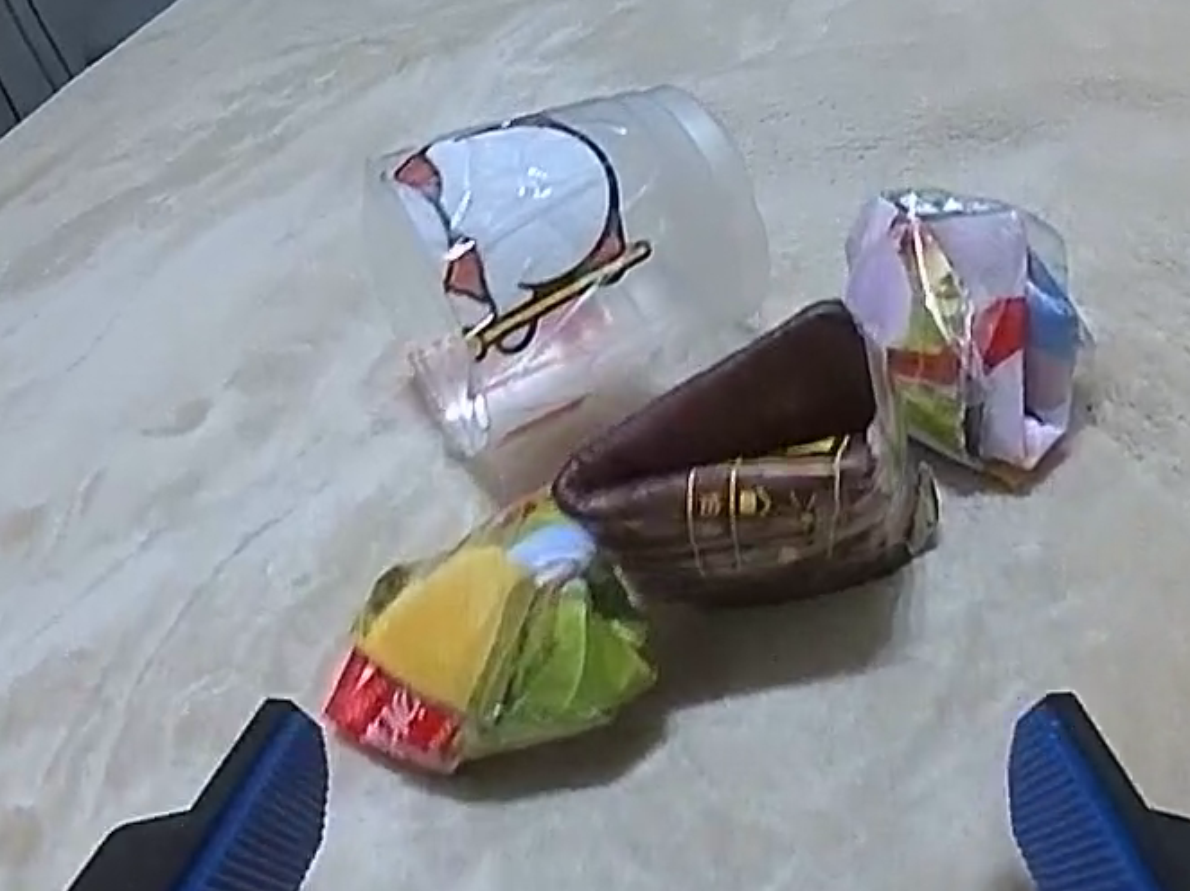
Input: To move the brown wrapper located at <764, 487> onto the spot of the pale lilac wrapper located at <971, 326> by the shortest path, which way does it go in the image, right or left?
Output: Right.
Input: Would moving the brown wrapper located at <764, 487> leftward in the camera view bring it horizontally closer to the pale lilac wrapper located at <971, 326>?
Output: No.
